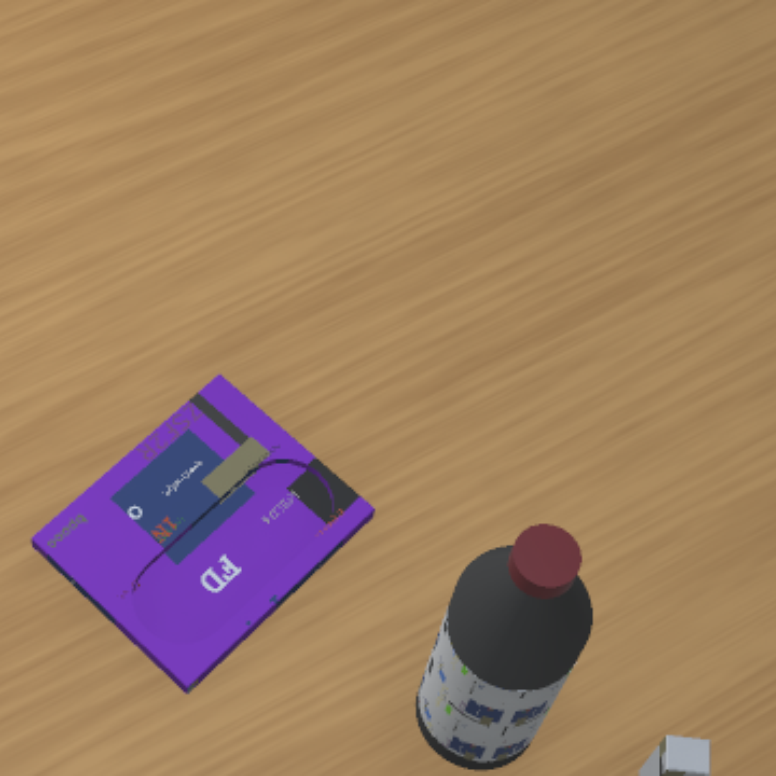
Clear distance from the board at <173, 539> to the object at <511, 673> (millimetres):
82
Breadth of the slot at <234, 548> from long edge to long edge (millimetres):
54
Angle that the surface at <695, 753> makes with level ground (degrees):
0
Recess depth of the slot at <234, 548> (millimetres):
6
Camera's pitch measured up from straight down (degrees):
30
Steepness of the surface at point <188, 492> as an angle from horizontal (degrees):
0
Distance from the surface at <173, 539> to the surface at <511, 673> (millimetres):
238
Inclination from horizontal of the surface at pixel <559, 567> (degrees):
1
